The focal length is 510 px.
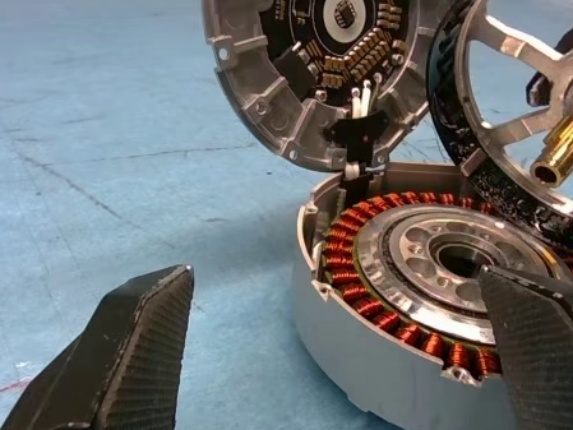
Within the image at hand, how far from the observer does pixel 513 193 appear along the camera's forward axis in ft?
0.48

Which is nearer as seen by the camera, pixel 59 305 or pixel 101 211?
pixel 59 305

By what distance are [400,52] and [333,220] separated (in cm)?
5.9

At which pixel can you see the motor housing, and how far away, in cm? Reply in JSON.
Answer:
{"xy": [424, 317], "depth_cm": 11.6}

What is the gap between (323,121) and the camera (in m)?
0.15

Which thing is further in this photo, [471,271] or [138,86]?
[138,86]

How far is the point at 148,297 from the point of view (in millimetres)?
82

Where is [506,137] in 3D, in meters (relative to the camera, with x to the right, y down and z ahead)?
(0.062, -0.022, 0.143)

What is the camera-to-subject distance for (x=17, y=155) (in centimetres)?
21.3

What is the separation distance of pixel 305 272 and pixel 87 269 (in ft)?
0.24

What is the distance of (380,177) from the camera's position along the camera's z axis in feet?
0.54

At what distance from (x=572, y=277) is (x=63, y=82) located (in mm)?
269

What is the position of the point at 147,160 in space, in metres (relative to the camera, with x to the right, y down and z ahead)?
(-0.060, -0.023, 0.221)

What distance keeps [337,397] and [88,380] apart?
78mm

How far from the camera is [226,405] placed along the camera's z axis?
12.2 cm

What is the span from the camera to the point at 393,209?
154mm

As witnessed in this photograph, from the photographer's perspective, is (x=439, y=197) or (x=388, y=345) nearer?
(x=388, y=345)

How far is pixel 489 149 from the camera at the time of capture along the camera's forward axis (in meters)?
0.15
